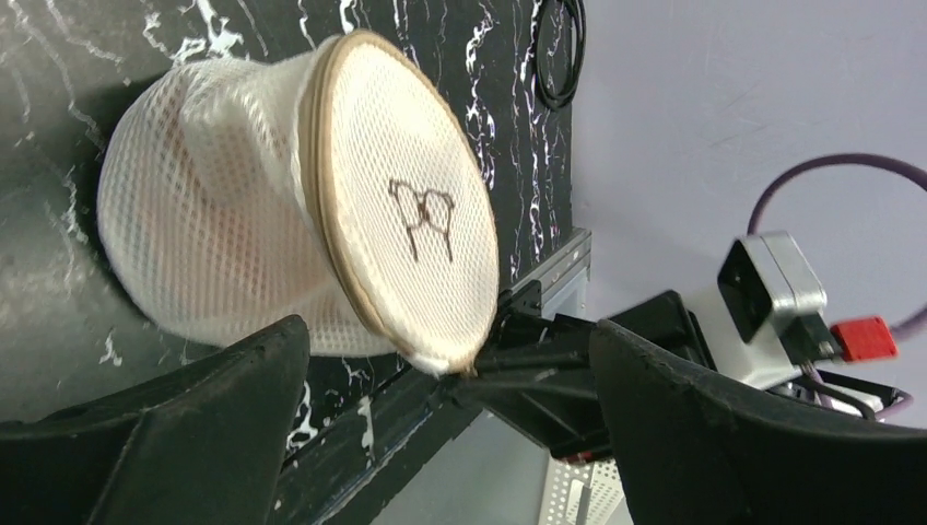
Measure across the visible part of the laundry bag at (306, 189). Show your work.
Physical size ≈ 19.8 cm
Edge pixels: (104, 163), (492, 214)
Size in pixels = √((492 − 104)² + (214 − 163)²) = 391 px
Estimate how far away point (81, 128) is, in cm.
21.2
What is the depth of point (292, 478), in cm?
35.1
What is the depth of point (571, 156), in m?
0.73
